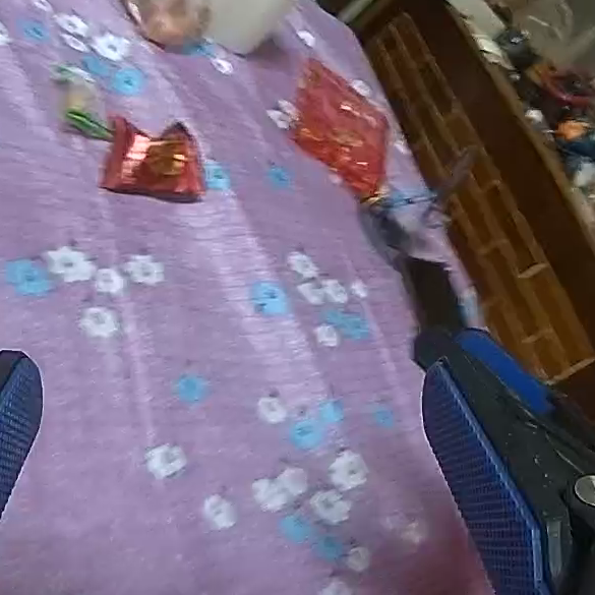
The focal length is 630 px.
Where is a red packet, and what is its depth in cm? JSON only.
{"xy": [339, 126], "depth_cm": 63.5}
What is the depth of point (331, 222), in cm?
54.6
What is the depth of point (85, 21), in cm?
45.9
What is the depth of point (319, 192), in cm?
55.9
